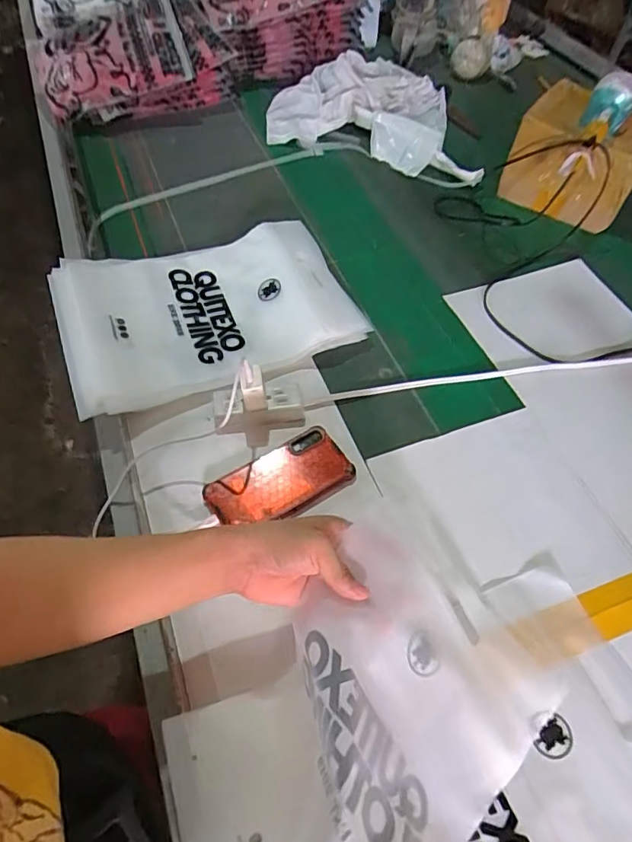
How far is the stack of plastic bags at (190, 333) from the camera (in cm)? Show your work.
Edge pixels: (69, 380), (366, 316)
True span across the line of sight ≈ 43.5 cm
Span in the image = √((366 − 69)² + (380 − 316)²) = 304 px
Focal length ≈ 520 px
Distance = focal length × true span ÷ span in the image = 520 × 43.5 ÷ 304 = 74.4 cm
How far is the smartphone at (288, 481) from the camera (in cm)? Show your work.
Edge pixels: (215, 519), (342, 451)
True span across the line of sight ≈ 16.6 cm
Span in the image = √((342 − 215)² + (519 − 451)²) = 144 px
Distance = focal length × true span ÷ span in the image = 520 × 16.6 ÷ 144 = 59.9 cm
